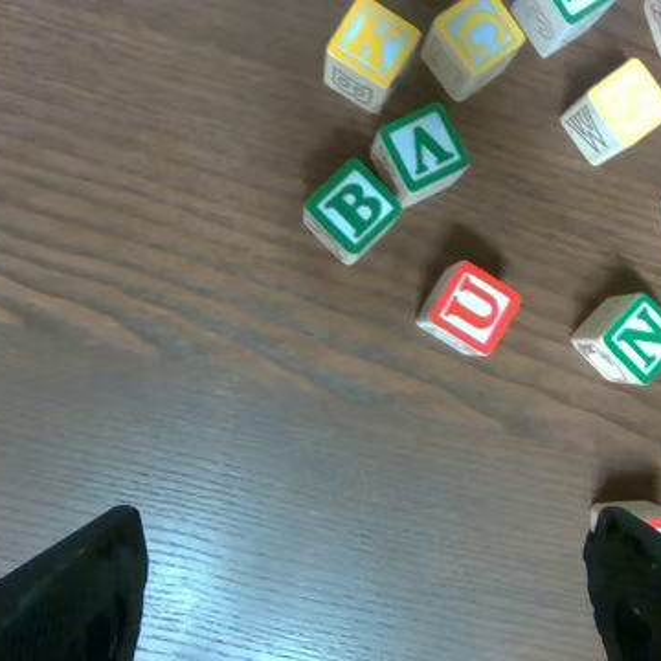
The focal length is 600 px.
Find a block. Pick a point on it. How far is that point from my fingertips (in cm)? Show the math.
Where the fingertips would meet: at (356, 542), depth ≈ 9.5 cm
Block: at (377, 37), depth ≈ 24.7 cm
Forward = object depth - fingertip depth = 24.7 - 9.5 = 15.2 cm
Right of the fingertips ≈ 0.7 cm
Down from the fingertips ≈ -15.5 cm
Straight-line distance = sqrt(forward^2 + right^2 + down^2) = sqrt(15.2^2 + 0.7^2 + (-15.5)^2) = 21.7 cm
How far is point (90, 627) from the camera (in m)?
0.082
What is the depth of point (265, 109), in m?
0.272
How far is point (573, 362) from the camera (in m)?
0.284
